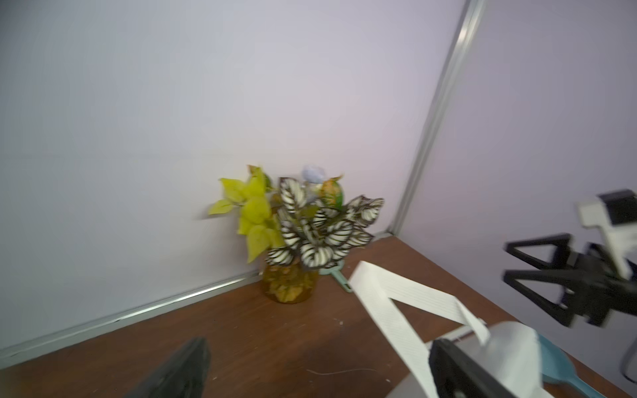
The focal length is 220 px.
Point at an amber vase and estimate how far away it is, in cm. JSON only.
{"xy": [288, 284], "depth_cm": 49.6}
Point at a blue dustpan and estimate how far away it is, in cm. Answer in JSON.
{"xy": [558, 369], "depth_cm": 47.1}
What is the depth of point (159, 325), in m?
0.431
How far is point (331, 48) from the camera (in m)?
0.445
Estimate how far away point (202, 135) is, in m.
0.382
